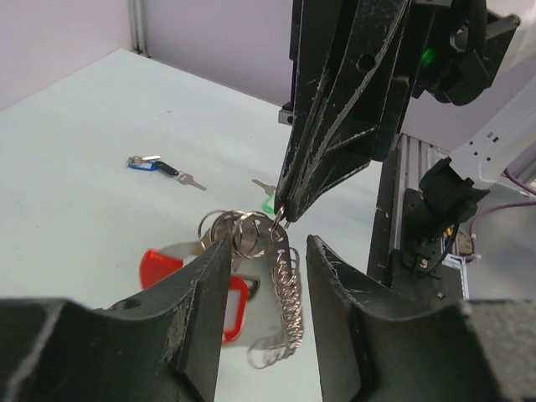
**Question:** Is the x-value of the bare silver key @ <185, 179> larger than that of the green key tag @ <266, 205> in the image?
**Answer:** No

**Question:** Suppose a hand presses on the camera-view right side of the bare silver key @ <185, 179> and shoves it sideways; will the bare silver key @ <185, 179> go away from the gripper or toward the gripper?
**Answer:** Away from the gripper

